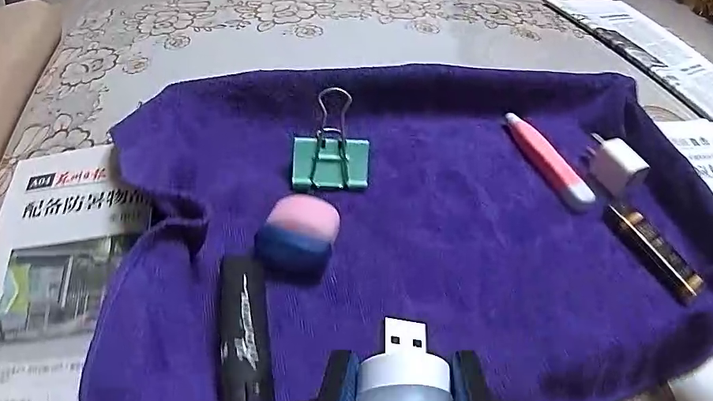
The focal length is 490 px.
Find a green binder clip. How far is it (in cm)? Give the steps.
Position in the image: (332, 161)
Endpoints: (294, 139), (358, 139)
Size in the image = 358 - 294 = 64 px
Real size ≈ 3.5 cm
Distance = focal length * real size / size in the image = 490 * 3.5 / 64 = 26.8 cm
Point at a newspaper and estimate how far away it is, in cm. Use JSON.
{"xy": [613, 22], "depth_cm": 53.6}
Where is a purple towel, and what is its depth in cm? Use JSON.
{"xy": [455, 239], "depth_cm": 25.3}
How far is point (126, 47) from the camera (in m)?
0.342
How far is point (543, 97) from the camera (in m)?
0.331
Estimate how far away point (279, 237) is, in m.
0.212
